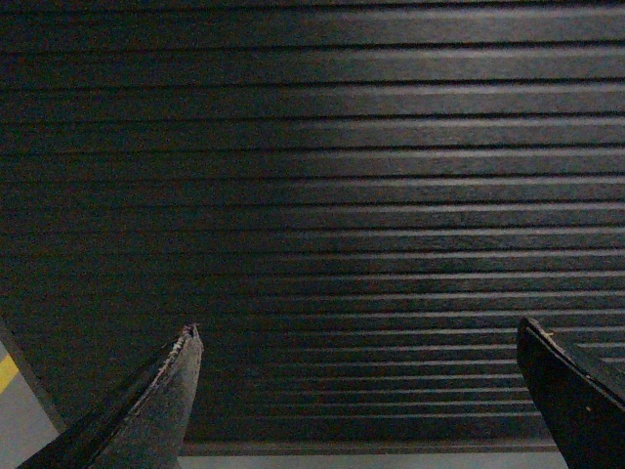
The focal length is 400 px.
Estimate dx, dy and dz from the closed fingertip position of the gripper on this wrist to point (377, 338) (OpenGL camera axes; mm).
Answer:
(45, -72, -285)

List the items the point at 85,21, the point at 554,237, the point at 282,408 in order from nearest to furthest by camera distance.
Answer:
the point at 85,21 < the point at 554,237 < the point at 282,408

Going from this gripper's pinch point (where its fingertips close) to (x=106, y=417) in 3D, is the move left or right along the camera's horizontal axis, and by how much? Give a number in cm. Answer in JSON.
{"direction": "left", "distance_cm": 4.7}

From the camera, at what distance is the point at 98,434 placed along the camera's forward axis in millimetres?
67

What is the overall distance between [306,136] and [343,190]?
0.05 meters

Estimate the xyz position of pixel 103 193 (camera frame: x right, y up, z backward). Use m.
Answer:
(-0.173, 0.038, -0.307)

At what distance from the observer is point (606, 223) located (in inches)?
12.64

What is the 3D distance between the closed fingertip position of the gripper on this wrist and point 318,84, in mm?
211

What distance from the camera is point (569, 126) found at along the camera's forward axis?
0.28 metres

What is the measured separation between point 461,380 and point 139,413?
404 millimetres

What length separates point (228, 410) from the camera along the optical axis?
0.44 m

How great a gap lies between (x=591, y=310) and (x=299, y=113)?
0.32 m

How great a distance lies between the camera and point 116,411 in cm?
7.1

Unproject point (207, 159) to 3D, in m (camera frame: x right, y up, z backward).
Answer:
(-0.086, 0.061, -0.292)

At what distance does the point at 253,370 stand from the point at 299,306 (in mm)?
100

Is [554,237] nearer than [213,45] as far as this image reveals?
No

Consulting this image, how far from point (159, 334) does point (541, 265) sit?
356 mm

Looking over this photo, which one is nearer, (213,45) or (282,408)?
(213,45)

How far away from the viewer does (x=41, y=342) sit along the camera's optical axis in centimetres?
38.4

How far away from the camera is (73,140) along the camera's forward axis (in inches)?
11.27

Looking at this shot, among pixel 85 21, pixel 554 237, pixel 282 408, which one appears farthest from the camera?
pixel 282 408

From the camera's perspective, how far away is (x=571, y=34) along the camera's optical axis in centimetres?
25.3

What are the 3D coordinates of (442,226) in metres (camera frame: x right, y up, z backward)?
(0.098, 0.013, -0.321)

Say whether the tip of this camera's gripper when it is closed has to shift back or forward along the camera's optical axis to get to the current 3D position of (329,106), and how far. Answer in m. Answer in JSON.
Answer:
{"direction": "forward", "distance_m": 0.172}

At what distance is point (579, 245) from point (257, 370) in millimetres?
323

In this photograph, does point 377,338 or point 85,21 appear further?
point 377,338

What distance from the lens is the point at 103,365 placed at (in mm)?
399
